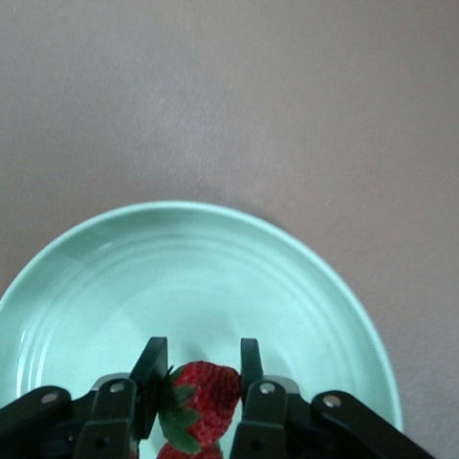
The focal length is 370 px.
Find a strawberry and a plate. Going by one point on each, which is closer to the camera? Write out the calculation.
Strawberry: pixel (200, 394), depth ~ 13.6 cm
Plate: pixel (207, 276), depth ~ 18.5 cm
Comparison: 13.6 < 18.5
Answer: strawberry
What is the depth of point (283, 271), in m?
0.175
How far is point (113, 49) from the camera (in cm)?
20.4
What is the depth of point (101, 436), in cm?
8.7
